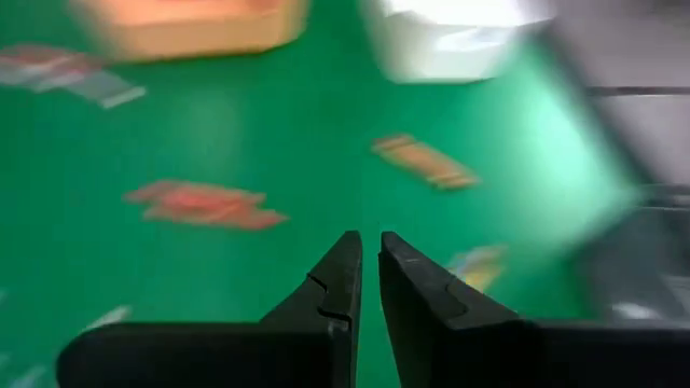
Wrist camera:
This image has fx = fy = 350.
Given point <329, 111> and point <79, 265>, return the one farther from the camera.
Answer: point <329, 111>
What's the distance between point <79, 265> and point <418, 147>?
Answer: ~29.2 centimeters
Find the real distance, not the image one, between point <162, 46> and point <329, 111>.
Answer: ~17.3 centimeters
Quick check: how far is point <339, 288> from point <330, 123>?
Answer: ~28.5 centimeters
